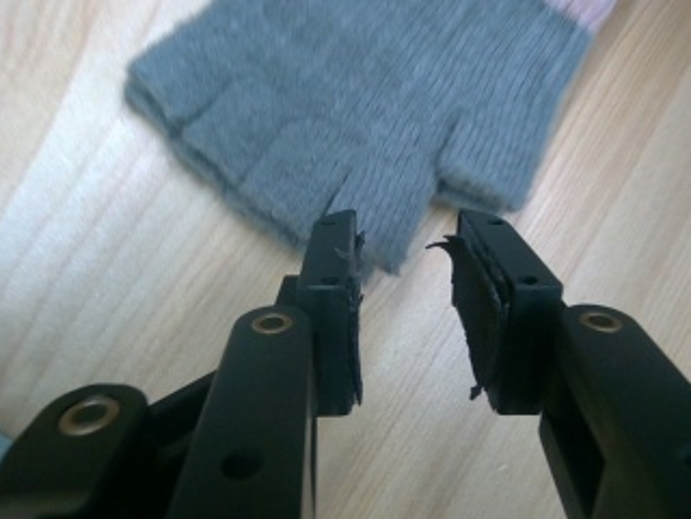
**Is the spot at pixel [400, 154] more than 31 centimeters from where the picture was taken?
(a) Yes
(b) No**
(b) No

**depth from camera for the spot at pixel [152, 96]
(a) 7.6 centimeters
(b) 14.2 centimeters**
(b) 14.2 centimeters

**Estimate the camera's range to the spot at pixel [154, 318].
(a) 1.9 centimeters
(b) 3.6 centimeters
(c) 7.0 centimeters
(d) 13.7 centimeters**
(d) 13.7 centimeters

